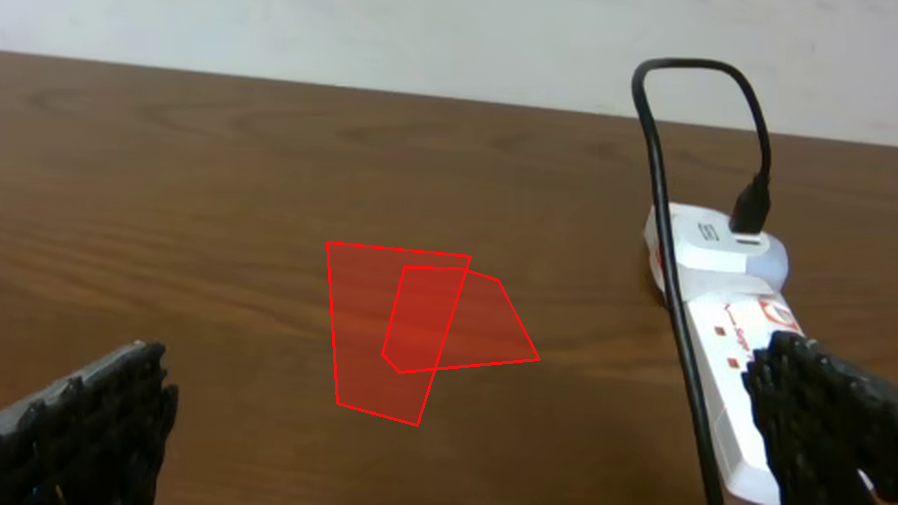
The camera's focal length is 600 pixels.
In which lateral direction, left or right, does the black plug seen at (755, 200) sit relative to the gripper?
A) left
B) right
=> B)
